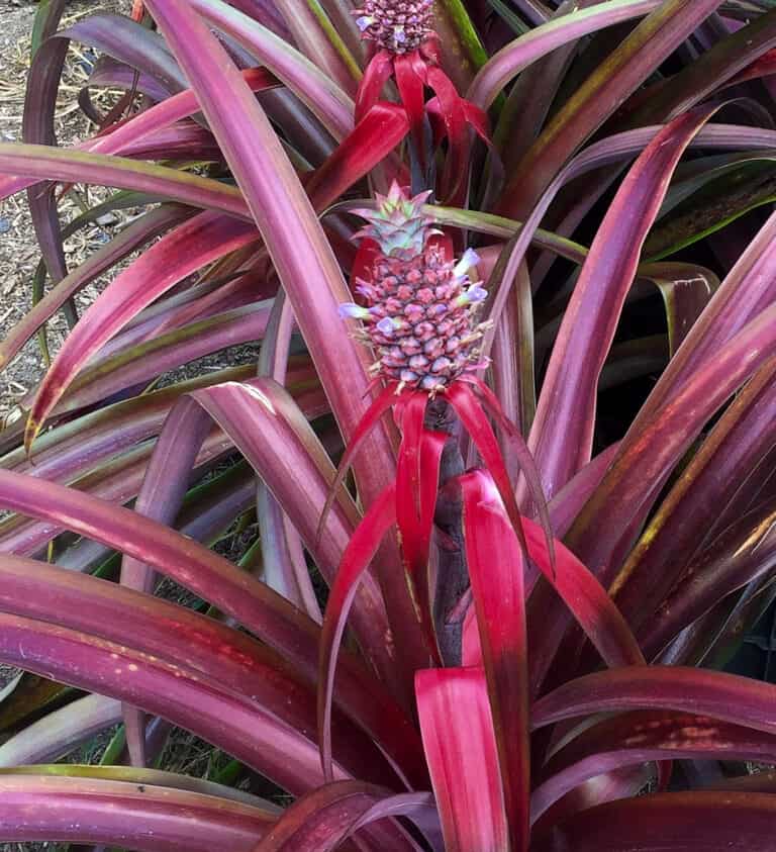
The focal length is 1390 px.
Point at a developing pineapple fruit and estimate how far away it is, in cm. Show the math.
Pixel: (415, 297)
Edge pixels: (391, 186), (438, 390)
Size in pixels = √((438 - 391)² + (390 - 186)²) = 209 px
Actual size ≈ 11.9 cm
Depth = focal length · actual size / size in pixels = 1390 · 11.9 / 209 = 79.1 cm
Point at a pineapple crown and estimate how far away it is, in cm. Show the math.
Pixel: (397, 222)
Edge pixels: (352, 210), (438, 232)
Size in pixels = √((438 - 352)² + (232 - 210)²) = 89 px
Actual size ≈ 5.0 cm
Depth = focal length · actual size / size in pixels = 1390 · 5.0 / 89 = 78.1 cm
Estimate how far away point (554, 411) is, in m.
1.134
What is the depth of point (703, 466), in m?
1.062
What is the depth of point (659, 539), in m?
1.065
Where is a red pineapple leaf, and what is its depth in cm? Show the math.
Pixel: (343, 605)
Edge pixels: (324, 775), (391, 484)
Size in pixels = √((391 - 324)² + (775 - 484)²) = 299 px
Actual size ≈ 18.0 cm
Depth = focal length · actual size / size in pixels = 1390 · 18.0 / 299 = 83.7 cm
